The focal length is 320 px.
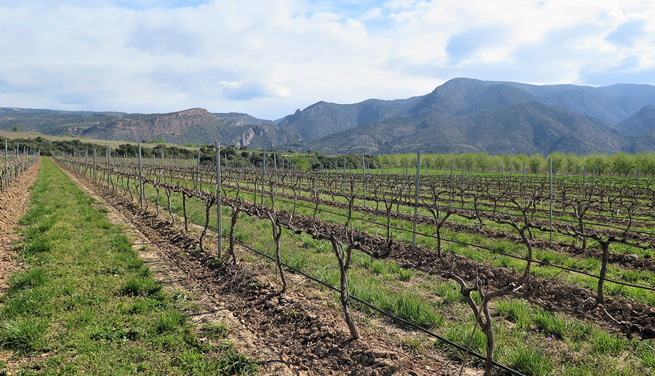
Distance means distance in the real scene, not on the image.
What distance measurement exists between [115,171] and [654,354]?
24293 millimetres

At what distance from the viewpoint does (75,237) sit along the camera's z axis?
25.7ft

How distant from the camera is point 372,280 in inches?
230

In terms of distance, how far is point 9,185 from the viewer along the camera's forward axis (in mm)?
16922

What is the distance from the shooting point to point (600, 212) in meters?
15.7

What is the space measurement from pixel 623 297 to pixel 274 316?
5.84 metres

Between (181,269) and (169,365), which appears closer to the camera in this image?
(169,365)

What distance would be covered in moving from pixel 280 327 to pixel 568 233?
17.5 ft

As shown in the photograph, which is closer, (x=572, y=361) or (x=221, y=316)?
(x=572, y=361)

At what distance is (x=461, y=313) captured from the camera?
4707mm

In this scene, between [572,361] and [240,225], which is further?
[240,225]

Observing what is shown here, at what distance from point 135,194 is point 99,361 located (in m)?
13.8

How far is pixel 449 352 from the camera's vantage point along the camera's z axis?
3.74m

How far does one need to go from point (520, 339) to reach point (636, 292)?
129 inches

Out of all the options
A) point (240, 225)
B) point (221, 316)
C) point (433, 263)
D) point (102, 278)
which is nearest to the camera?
point (221, 316)

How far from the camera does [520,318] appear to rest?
4.50 metres

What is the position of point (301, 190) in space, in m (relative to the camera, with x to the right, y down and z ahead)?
(-1.71, 0.15, 21.42)

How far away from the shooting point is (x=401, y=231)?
9.79 meters

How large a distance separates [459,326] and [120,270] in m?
5.79

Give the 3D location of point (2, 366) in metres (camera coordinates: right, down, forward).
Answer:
(-3.29, 1.81, 3.27)

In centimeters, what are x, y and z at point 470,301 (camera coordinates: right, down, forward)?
(123, 97, 277)

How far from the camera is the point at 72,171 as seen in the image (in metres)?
33.4

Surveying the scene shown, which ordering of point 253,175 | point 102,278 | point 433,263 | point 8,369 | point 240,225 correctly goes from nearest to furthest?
point 8,369 → point 102,278 → point 433,263 → point 240,225 → point 253,175
